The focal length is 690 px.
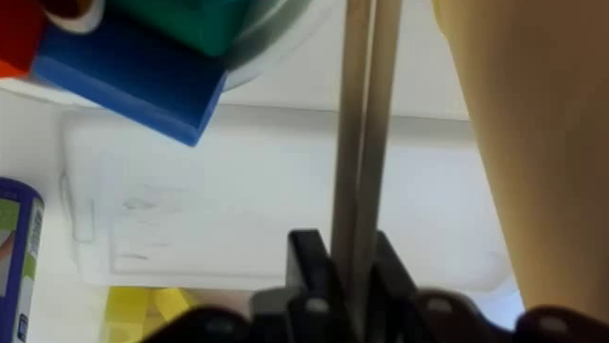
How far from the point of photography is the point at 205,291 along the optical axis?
20.57 inches

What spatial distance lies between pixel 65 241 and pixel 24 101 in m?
0.150

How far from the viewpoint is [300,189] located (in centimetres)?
40.3

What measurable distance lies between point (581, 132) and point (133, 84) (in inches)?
4.95

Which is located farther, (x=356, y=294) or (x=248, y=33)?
(x=248, y=33)

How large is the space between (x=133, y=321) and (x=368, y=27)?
43.4 centimetres

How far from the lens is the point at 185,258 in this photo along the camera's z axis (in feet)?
1.539

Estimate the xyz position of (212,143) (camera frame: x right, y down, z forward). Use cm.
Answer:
(-4.8, -1.5, 35.5)

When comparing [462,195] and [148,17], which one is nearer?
[148,17]

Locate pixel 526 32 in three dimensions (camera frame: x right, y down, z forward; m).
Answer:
(0.053, -0.034, 0.178)

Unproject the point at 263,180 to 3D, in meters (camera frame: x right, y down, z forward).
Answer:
(-0.024, 0.005, 0.392)

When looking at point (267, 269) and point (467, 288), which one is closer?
point (267, 269)

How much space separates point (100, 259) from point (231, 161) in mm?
149

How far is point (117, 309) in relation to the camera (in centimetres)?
51.9

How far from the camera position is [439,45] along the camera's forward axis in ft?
1.024

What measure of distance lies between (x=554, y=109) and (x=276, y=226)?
288 mm

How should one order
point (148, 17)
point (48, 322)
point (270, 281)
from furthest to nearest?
point (48, 322) → point (270, 281) → point (148, 17)

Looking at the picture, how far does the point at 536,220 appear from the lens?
0.548 ft

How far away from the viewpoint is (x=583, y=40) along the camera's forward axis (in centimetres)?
16.5

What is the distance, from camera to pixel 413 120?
1.180 feet

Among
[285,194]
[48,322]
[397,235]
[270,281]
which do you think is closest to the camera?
[285,194]

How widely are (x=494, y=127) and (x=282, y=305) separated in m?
0.083

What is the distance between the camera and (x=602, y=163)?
0.152 meters
